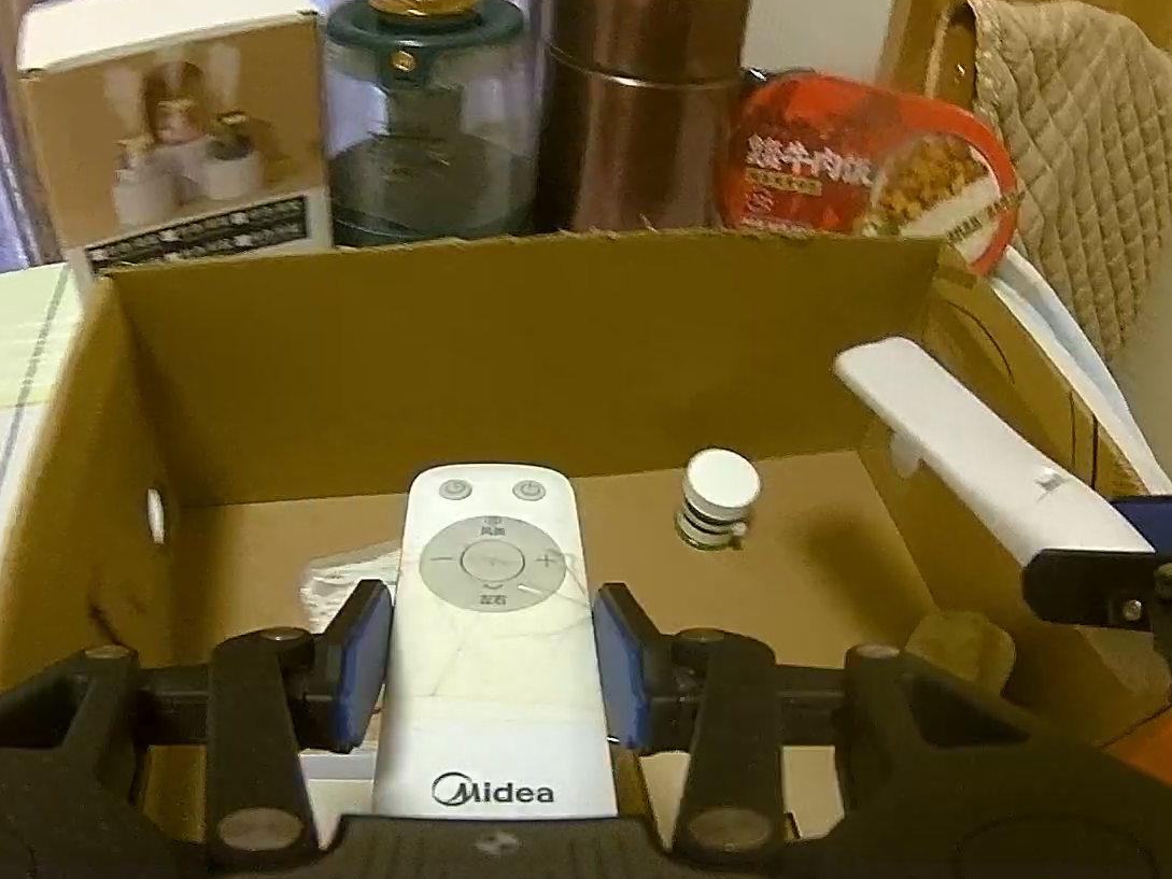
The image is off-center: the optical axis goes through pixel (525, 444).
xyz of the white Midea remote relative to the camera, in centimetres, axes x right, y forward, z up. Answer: (0.0, 13.5, -4.0)
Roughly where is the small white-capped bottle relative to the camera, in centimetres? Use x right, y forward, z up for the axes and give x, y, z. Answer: (8.9, 31.3, -3.9)
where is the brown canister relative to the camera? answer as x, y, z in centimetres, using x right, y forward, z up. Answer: (7.6, 38.1, 16.1)
